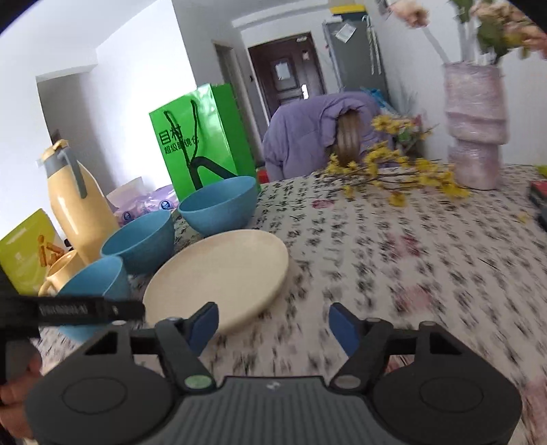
Taking depth into account, point [203, 176] and point [281, 108] are 0.74 m apart.
The range from the camera to point [281, 108] is 1.04 m.
Comparing how far point [83, 211] and point [92, 73] are from the camera, the farther is point [92, 73].
distance from point [83, 211] to point [137, 148] is roughly 2.96 m
Along the camera's viewing axis, point [439, 213] is 0.33 m out.
Between point [210, 354] and point [439, 213], the distance is 0.37 m.
